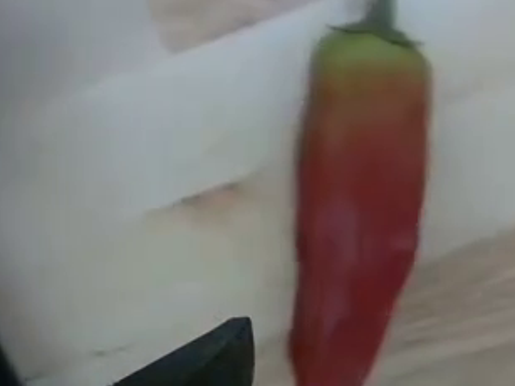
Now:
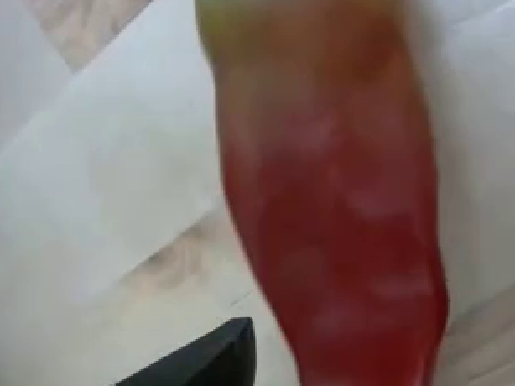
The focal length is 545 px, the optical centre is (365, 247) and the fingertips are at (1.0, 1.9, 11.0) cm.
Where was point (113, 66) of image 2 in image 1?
[205, 59]
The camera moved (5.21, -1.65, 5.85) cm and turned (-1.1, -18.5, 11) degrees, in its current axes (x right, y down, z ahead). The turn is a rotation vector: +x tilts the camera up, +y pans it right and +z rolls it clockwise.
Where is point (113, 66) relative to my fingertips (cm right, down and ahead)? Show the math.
Match in image 1: (205, 59)
Lens distortion: small
With the camera's turn undone = (205, 59) rotated by (1.1, 18.5, -11) degrees = (352, 73)
Parallax in x = 352 − 113 = 239 px
Pixels from centre = 352 − 365 = -13 px
Depth = (focal length × move right − pixels from centre × move ahead) / parallax = (545 × 5.21 − (-13) × 5.85) / 239 = (2839.45 − (-76.05)) / 239 = 2915.5 / 239 = 12.2 cm
Right of the camera = (x − centre x) × depth / focal length = (113 − 365) × 12.2 / 545 = -5.6 cm
Down from the camera = (y − centre y) × depth / focal length = (66 − 247) × 12.2 / 545 = -4.1 cm
Offset = (right, down, depth) − fingertips = (-5.6, -4.1, 12.2) − (1.0, 1.9, 11.0) = (-6.6, -6.0, 1.2) cm
Would the fingertips close on that exact spot? no
